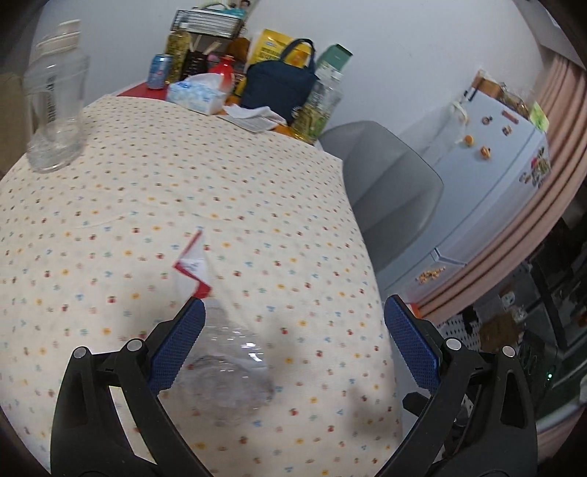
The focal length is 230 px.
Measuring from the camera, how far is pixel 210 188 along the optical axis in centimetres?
31.1

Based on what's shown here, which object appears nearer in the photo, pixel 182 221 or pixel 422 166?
pixel 182 221

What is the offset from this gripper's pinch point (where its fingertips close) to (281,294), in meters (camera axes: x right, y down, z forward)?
(-0.013, 0.033, 0.120)

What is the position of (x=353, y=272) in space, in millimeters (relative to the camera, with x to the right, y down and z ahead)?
(92, 56, 333)

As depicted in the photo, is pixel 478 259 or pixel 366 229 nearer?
pixel 366 229

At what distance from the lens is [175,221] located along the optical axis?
0.804 feet

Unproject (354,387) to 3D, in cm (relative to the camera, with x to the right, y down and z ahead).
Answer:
(6.9, 17.1, 20.4)

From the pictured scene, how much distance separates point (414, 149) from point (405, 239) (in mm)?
783

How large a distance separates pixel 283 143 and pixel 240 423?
0.549 meters

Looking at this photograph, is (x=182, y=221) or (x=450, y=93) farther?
(x=450, y=93)

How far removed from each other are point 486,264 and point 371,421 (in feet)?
4.449

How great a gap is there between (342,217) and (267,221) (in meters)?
0.169

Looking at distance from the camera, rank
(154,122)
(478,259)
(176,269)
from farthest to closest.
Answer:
(478,259) > (154,122) > (176,269)

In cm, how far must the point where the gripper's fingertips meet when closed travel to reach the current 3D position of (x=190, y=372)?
12.1

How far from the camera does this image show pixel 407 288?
45.66 inches

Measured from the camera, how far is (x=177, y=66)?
20.31 inches

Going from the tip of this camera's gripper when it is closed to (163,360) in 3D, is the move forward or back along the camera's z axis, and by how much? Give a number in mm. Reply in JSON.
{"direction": "back", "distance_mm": 67}

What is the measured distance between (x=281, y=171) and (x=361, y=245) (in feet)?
0.682

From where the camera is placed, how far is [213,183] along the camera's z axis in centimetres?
32.1

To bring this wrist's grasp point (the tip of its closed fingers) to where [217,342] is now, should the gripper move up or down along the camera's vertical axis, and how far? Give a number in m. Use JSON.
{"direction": "down", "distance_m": 0.046}

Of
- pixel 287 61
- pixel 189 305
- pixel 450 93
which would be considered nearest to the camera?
pixel 189 305

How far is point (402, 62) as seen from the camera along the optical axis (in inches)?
28.88

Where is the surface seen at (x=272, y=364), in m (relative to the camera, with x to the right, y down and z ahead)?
(-0.020, 0.124, 0.191)

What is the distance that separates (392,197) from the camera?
2.176 feet

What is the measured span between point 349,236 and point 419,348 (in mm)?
326

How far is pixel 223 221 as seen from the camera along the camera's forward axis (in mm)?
283

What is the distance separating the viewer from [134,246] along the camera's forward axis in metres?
0.198
